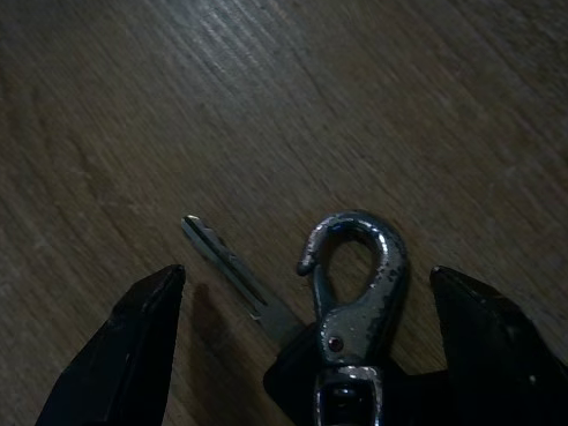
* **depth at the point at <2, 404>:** 134 mm
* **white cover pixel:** Not in the image
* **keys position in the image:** <348, 330>
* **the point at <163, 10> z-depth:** 133 mm
